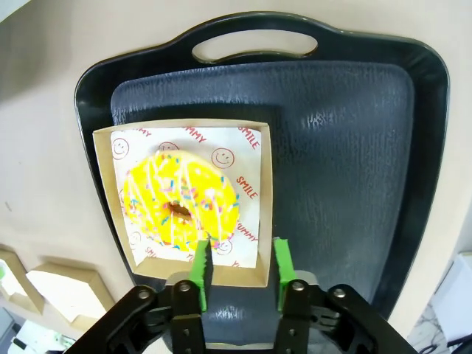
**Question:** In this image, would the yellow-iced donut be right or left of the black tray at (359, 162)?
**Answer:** left

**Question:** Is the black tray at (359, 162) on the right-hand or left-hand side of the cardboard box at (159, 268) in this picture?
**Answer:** right

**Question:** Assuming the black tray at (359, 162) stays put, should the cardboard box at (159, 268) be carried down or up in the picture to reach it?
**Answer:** up

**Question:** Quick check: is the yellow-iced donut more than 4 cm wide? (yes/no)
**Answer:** Yes.

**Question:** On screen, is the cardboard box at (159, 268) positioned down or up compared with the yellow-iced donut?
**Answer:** down

